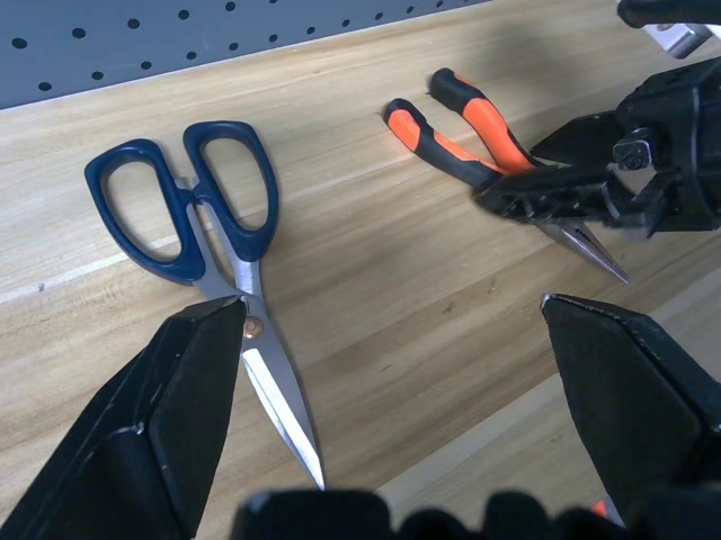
[request] If objects were handed over in order from the top of the image to the bottom, which of the blue scissors or the blue handle would be handed over first?
[reply] The blue handle
[request] Which way should the camera pan to push the blue handle out of the frame as quickly as possible: right or left?
[reply] Right
[request] Sliding a ruler held flat across the picture from its top edge downward, which of the blue scissors or the blue handle does the ruler reach first?
[reply] The blue handle
